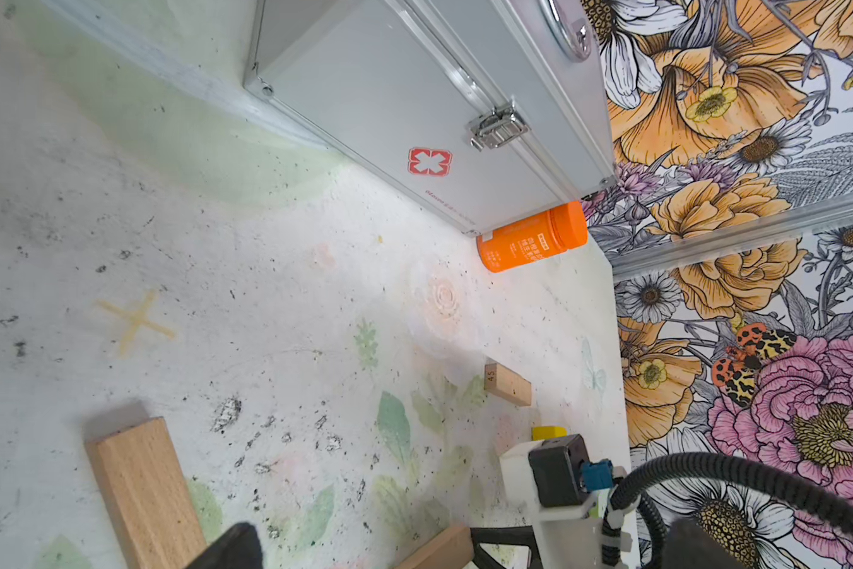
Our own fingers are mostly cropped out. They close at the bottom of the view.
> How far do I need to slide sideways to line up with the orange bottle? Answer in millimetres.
Right 81 millimeters
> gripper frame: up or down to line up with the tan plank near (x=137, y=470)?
Down
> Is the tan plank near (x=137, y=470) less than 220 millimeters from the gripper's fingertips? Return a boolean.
True
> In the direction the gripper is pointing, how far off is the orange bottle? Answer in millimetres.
Approximately 352 millimeters
